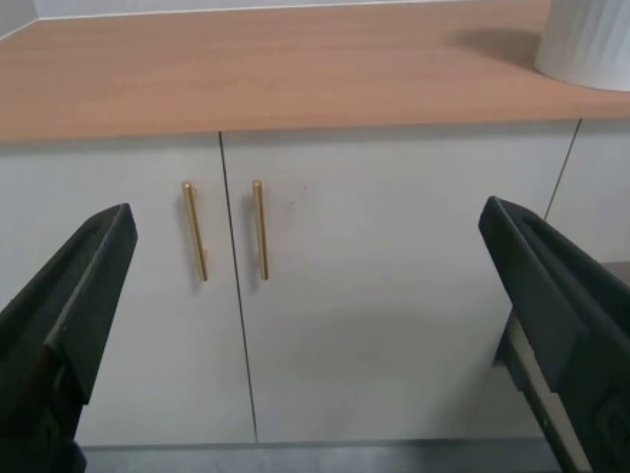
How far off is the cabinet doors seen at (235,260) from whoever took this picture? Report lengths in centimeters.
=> 61.2 centimeters
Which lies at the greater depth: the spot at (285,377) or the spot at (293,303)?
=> The spot at (285,377)
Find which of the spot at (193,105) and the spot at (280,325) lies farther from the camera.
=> The spot at (280,325)
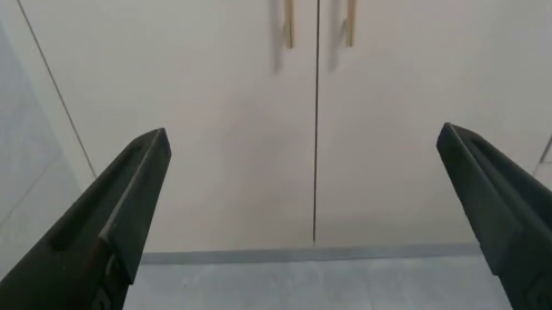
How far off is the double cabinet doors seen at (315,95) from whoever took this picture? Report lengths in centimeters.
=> 55.2 centimeters
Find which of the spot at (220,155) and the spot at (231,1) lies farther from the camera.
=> The spot at (220,155)
